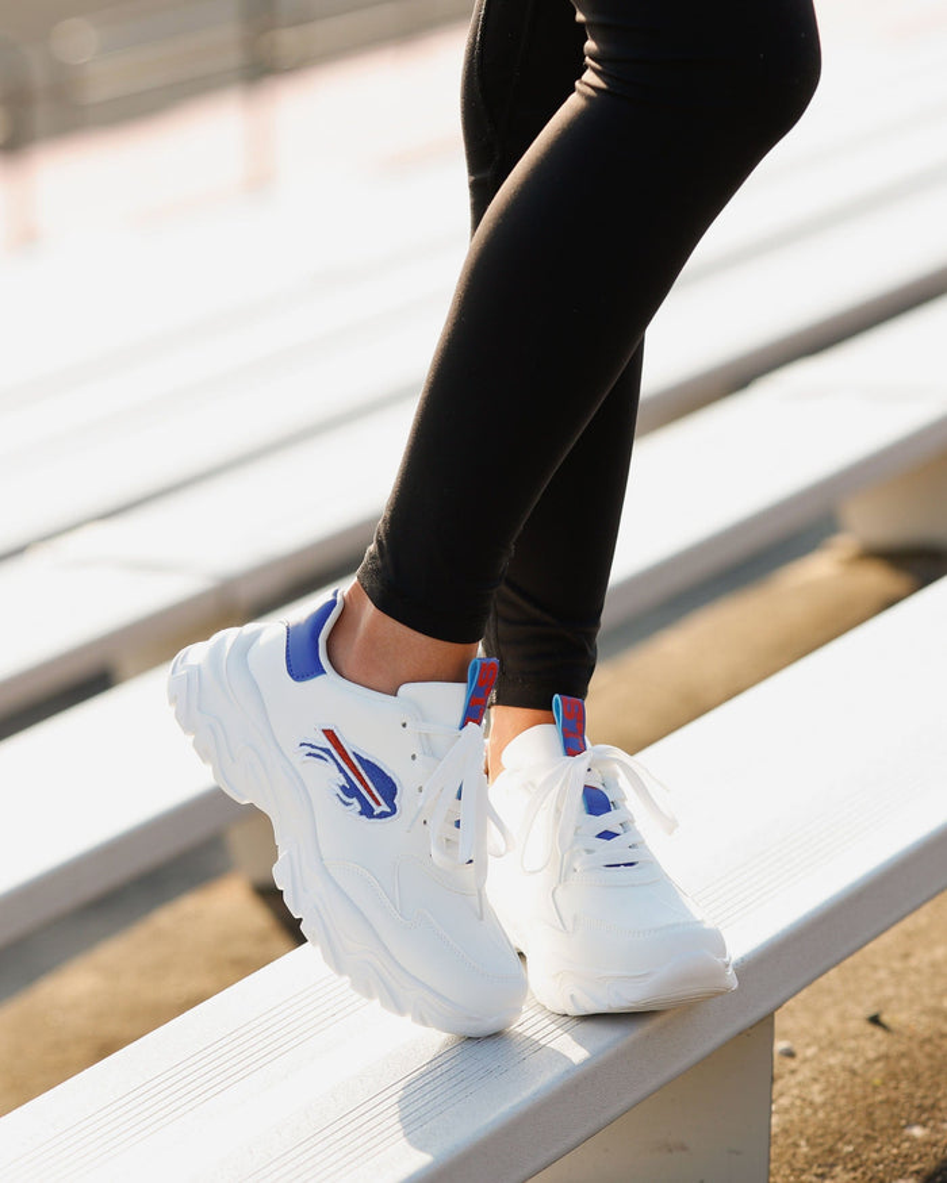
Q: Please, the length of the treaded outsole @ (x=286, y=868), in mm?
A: Around 256 mm.
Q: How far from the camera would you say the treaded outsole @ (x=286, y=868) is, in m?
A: Around 1.297 m.
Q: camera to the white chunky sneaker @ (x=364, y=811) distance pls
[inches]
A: Around 51.0 in.
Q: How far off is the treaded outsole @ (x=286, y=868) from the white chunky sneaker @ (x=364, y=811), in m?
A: Around 0.053 m.
